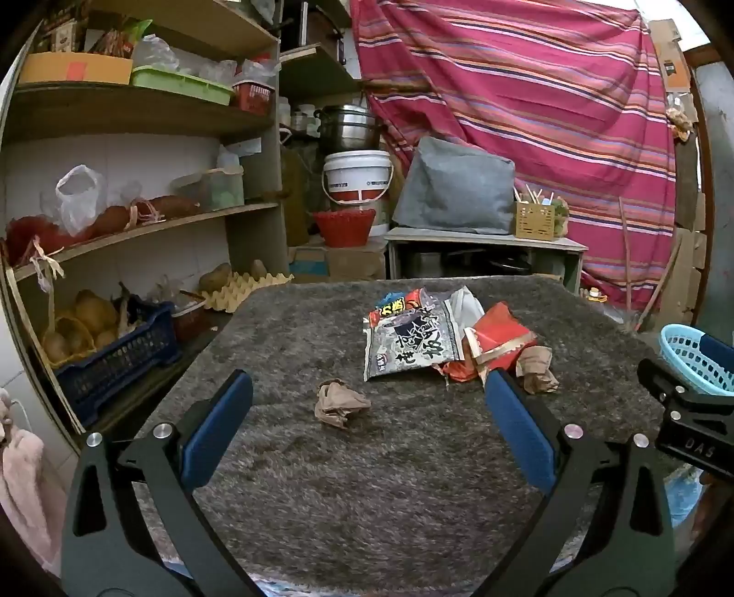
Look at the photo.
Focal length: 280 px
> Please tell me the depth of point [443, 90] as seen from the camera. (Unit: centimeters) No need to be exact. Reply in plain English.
Point [443, 90] appears at a camera distance of 107 centimeters.
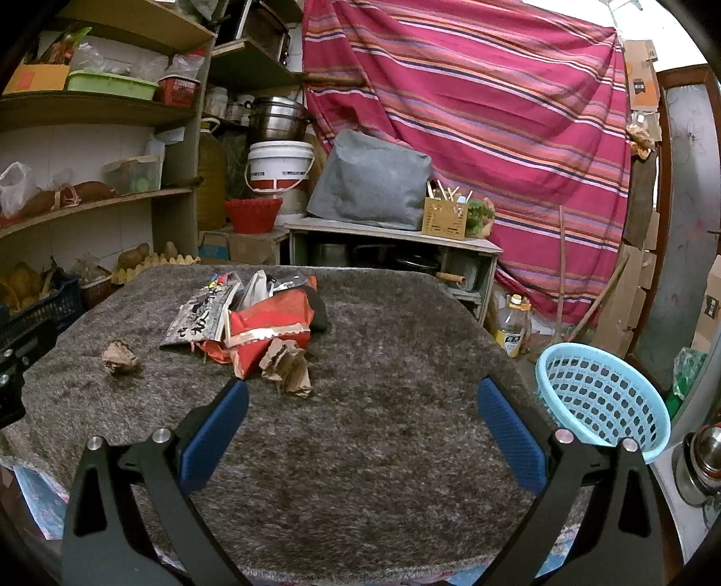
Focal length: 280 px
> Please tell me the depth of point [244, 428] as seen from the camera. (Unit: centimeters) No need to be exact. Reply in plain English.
Point [244, 428] appears at a camera distance of 21 centimeters.
